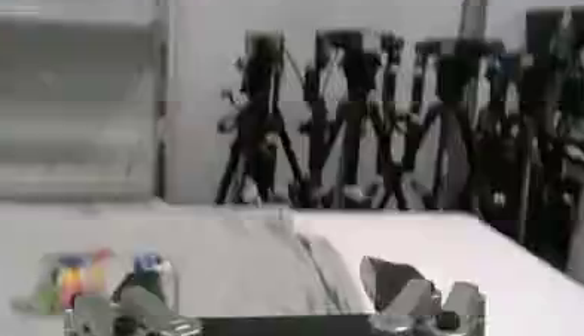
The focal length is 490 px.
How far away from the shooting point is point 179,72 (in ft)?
5.117

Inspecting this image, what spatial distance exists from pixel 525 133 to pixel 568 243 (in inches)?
13.67

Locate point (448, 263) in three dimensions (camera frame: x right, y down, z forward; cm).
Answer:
(18.5, 11.4, 59.8)

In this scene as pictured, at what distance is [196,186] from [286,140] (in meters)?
0.474

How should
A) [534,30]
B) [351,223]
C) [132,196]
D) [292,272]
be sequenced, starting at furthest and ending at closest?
[534,30] > [132,196] > [351,223] > [292,272]

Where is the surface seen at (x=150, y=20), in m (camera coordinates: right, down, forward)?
(-0.301, -0.314, 1.028)

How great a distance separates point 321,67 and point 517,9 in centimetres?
104.2

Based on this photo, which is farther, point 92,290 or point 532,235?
point 532,235

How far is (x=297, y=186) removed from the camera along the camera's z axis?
127.4cm

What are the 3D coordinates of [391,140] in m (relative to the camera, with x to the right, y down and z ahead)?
(0.281, -0.078, 1.425)

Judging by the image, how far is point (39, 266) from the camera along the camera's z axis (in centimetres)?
50.9

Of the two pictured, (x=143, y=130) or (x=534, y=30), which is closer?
(x=143, y=130)

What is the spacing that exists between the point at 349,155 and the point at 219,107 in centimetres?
52.4

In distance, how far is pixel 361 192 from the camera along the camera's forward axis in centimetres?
140.9

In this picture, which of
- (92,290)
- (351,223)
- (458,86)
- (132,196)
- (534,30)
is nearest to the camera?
(92,290)

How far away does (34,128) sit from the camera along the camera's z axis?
133.7 cm

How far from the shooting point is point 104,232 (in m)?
0.608

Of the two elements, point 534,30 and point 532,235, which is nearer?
point 532,235

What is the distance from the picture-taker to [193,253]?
574mm

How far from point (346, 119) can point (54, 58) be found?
0.813 meters

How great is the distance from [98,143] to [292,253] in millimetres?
973

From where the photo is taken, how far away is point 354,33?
4.101ft

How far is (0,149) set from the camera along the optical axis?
1.234 metres
